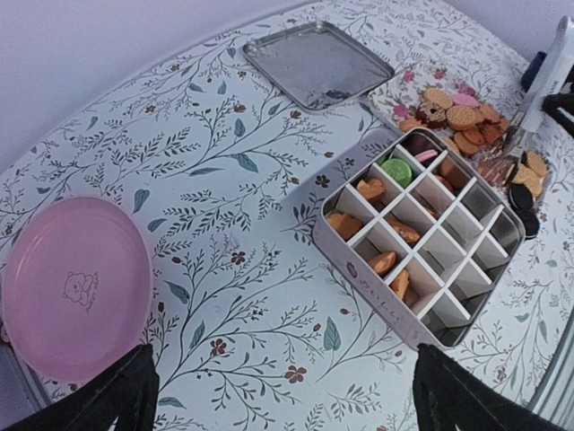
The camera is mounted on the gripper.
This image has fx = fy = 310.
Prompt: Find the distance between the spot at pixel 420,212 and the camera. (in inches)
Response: 11.0 in

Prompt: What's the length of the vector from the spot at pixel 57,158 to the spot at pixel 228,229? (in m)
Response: 0.276 m

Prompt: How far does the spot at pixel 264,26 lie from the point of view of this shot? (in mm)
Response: 483 mm

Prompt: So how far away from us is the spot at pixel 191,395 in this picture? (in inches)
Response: 9.4 in

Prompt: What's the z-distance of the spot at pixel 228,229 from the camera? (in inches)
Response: 12.4 in

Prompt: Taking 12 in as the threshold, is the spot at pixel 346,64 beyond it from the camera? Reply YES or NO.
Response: YES

